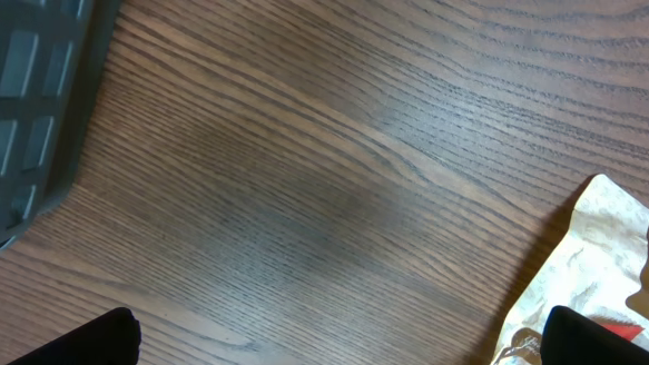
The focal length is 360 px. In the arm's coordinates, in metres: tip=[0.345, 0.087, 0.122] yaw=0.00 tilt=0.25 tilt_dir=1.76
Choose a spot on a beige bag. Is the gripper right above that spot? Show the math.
Beige bag: at (610, 274)
Where the gripper would land: (337, 214)
Error right in the picture ≈ 0.146 m
Error up in the picture ≈ -0.023 m
Picture right, in the arm's axes = (cos(yaw), sin(yaw)) = (cos(0.00), sin(0.00)) = (1.000, 0.000)
Picture up, in the arm's axes = (-sin(yaw), cos(yaw)) = (0.000, 1.000)
Move = error right × picture right + error up × picture up = 0.146 × (1.000, 0.000) + (-0.023) × (0.000, 1.000) = (0.146, -0.023) m
New position = tip + move = (0.345, 0.087) + (0.146, -0.023) = (0.491, 0.064) m
Distance to move = √(0.146² + (-0.023)²) = 0.148 m
Lined up (within 0.02 m)? 0.148 ≥ 0.02, so no
